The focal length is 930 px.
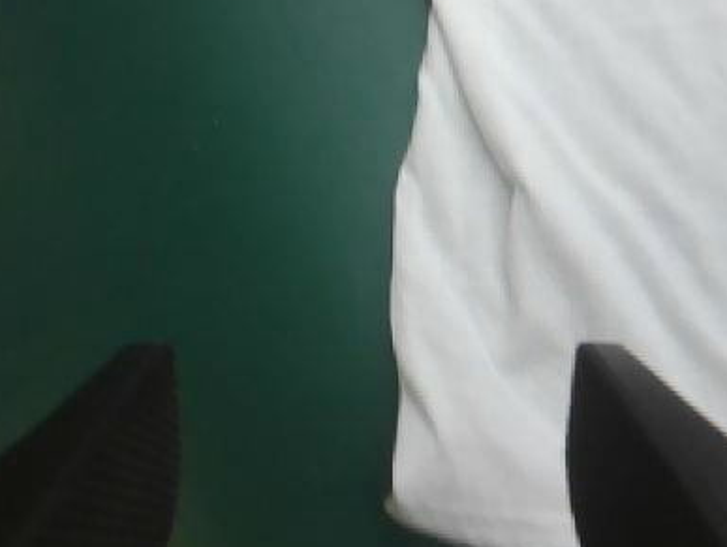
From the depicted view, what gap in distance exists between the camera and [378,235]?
0.361 metres

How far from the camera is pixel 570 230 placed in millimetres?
355

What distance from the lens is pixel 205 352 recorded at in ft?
1.189

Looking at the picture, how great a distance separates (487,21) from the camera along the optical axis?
14.40 inches

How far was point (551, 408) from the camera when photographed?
350 mm

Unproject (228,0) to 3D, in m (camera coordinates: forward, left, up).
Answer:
(0.377, 0.056, 0.113)

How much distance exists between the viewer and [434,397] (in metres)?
0.353

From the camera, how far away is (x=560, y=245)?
0.355 metres

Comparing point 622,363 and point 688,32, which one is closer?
point 622,363

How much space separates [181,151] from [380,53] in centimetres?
9.0

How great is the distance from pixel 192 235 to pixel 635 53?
18.9 cm

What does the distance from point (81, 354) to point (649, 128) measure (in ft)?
0.773

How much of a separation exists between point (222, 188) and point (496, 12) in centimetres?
13.1

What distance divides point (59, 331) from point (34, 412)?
31mm

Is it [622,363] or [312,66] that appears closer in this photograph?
[622,363]

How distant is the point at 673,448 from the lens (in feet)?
0.302

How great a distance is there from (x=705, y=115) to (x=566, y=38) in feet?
0.200

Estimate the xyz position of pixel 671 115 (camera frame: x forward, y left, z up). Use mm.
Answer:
(356, -119, 61)

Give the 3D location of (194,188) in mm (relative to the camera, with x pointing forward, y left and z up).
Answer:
(370, 67, 34)

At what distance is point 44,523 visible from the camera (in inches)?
3.14

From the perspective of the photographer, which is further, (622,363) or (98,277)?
(98,277)
